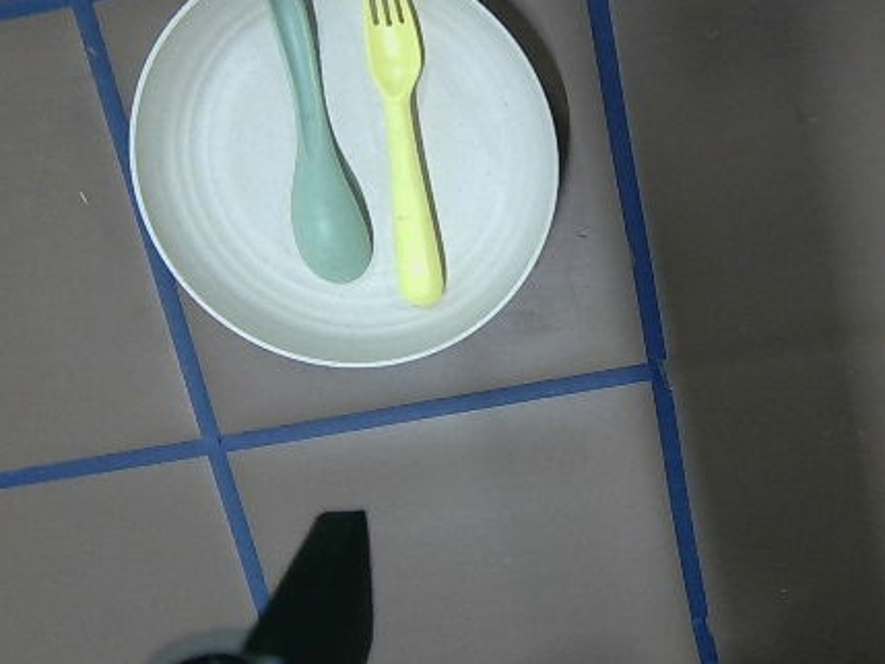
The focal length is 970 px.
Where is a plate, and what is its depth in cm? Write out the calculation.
Pixel: (211, 116)
Opposite edges: (130, 156), (555, 156)
Apparent span = 555 − 130 = 425 px
True span ≈ 20.1 cm
Distance = focal length × true span / apparent span = 970 × 20.1 / 425 = 45.9 cm
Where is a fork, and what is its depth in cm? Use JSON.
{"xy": [395, 44], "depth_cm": 45.3}
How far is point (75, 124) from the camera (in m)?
0.476
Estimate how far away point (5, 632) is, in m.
0.553
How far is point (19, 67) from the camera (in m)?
0.468
